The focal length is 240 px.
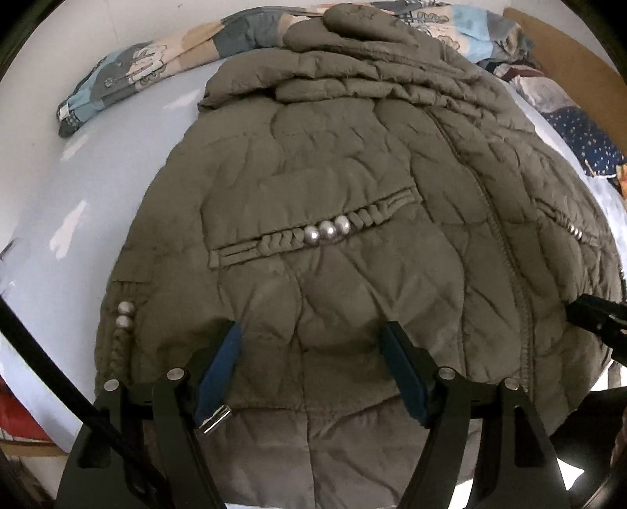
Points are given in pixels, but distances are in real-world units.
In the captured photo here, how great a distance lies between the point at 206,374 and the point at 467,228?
0.155 m

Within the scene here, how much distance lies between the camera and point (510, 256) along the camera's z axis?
11.7cm

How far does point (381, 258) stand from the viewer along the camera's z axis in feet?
0.401

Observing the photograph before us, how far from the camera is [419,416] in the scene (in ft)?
0.204

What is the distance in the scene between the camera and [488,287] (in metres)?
0.108

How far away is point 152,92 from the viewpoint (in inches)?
15.59

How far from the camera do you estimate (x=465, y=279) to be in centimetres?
11.1

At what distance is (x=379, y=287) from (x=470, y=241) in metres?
0.067

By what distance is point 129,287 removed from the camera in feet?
0.382

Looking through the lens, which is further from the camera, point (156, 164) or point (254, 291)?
point (156, 164)

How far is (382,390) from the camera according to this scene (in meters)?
0.095

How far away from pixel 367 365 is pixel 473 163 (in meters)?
0.177

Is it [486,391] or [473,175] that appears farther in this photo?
[473,175]

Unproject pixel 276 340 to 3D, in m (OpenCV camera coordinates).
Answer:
(-0.017, 0.037, 0.110)

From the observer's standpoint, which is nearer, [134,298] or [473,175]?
[134,298]

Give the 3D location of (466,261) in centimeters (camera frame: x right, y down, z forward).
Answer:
(8.7, 0.0, 11.6)

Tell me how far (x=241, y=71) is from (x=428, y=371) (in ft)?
1.023
